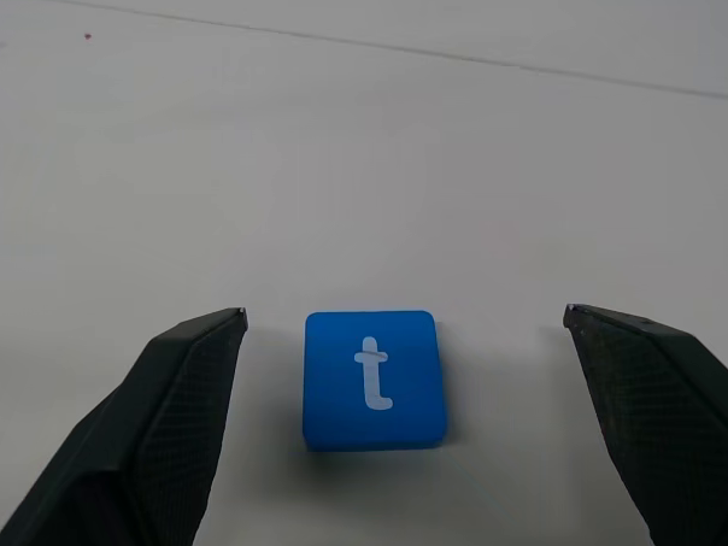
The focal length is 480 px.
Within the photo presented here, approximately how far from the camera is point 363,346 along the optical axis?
11.4cm

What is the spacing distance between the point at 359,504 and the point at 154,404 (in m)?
0.060

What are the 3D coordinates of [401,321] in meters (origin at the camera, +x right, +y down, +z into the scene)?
(0.009, 0.012, 0.118)

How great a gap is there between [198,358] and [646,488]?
0.073m

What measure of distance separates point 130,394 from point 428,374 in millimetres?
67

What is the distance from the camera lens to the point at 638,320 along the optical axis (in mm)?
87

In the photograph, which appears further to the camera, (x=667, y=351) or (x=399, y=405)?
(x=399, y=405)

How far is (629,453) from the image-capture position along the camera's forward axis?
0.078 m

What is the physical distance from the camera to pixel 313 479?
0.106 meters

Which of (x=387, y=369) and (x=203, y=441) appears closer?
(x=203, y=441)

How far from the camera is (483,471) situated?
0.355ft

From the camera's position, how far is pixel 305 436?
0.102m

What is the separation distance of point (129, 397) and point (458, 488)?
7.5 centimetres

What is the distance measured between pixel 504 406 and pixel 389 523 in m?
0.039

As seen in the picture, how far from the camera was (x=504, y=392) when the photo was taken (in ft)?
0.388

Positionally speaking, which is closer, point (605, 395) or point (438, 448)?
point (605, 395)

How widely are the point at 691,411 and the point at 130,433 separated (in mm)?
74

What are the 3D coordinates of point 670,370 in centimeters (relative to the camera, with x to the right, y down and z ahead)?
(4.5, 1.4, 6.9)

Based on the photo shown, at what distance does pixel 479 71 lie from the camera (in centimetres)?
20.4

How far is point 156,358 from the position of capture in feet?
0.231

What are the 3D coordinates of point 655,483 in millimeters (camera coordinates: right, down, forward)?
(44, 32, 72)
